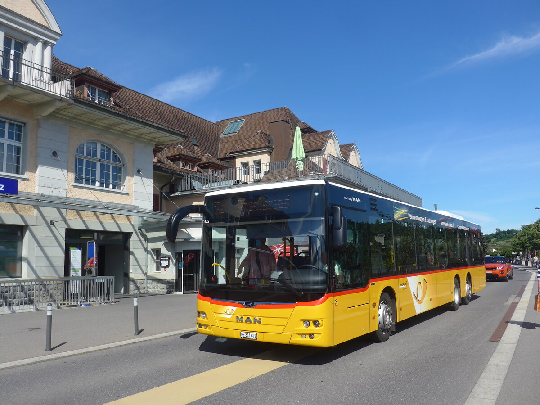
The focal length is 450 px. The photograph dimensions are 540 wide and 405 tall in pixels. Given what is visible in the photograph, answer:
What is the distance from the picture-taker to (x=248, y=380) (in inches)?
233

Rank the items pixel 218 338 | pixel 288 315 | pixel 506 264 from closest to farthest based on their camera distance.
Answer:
pixel 288 315
pixel 218 338
pixel 506 264

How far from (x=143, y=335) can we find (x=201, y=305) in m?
2.79

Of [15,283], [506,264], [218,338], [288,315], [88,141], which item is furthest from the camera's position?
[506,264]

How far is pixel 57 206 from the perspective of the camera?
16.0 meters

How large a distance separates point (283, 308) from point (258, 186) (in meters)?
2.07

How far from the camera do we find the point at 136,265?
70.8 feet

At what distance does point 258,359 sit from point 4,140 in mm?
14502

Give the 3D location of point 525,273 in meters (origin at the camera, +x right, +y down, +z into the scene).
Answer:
(22.62, 6.31, 39.75)

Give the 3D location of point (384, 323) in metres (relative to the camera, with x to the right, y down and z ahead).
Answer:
(2.16, 2.29, 8.51)

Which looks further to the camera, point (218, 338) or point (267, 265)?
point (218, 338)

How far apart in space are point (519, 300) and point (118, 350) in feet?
45.6

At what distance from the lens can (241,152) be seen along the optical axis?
33719mm

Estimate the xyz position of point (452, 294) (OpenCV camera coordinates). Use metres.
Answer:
(5.28, 2.65, 13.02)

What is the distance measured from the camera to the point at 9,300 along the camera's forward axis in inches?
551

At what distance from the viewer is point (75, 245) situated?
19141 millimetres

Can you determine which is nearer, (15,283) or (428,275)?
(428,275)

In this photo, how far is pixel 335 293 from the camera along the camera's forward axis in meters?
6.78

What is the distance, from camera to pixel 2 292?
13.9 meters

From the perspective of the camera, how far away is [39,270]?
1723cm

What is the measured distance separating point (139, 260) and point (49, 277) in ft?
15.6

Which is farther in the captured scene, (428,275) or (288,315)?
(428,275)

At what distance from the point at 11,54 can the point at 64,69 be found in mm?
5298
